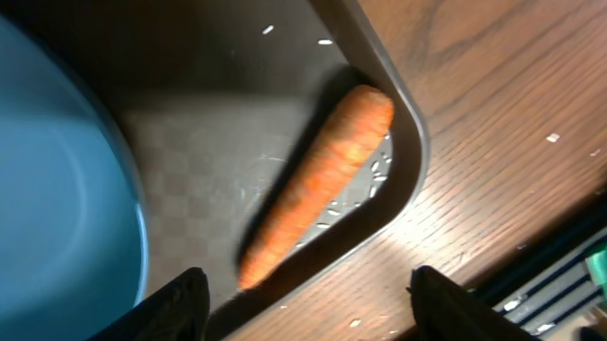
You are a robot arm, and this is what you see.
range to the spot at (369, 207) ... 18.8 cm
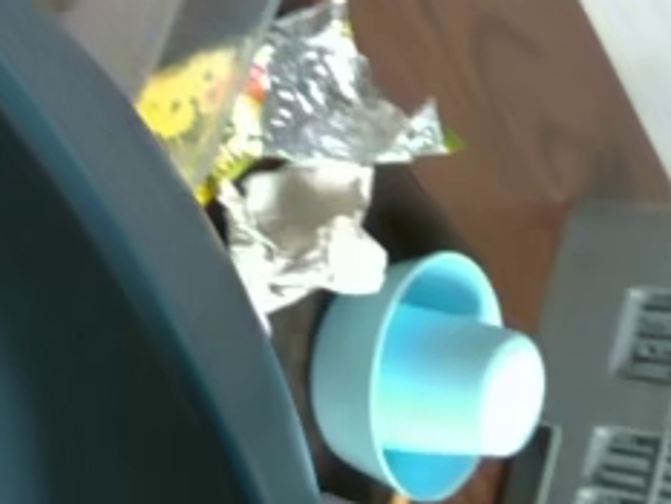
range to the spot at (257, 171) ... 41.0 cm
